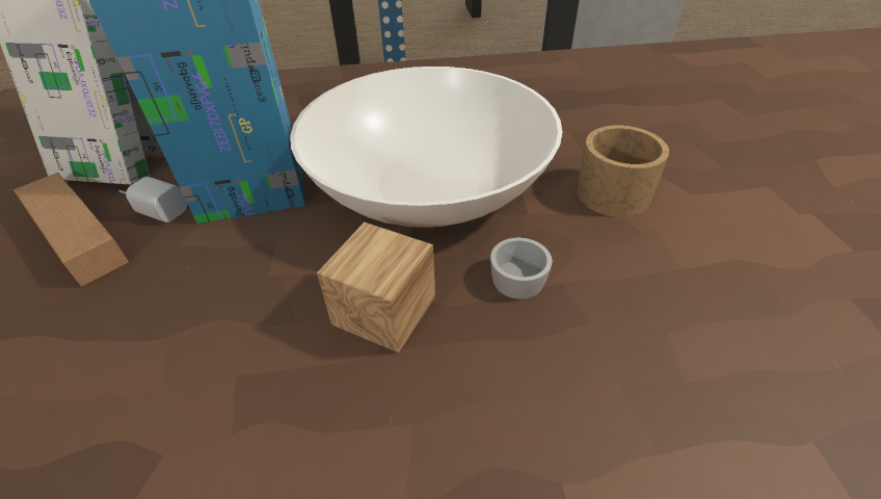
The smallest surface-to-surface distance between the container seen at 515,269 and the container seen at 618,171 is 75 millimetres.
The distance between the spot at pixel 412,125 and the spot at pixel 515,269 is 180 millimetres.
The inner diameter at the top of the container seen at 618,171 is 48 millimetres.
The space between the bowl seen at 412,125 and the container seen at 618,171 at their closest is 23 millimetres.
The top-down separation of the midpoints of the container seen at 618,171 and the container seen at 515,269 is 121 millimetres.
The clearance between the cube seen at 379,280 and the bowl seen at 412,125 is 11 millimetres.
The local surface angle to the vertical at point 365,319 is 0°.
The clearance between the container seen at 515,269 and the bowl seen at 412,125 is 21 millimetres.
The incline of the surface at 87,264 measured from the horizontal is 90°.
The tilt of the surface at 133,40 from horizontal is 90°.
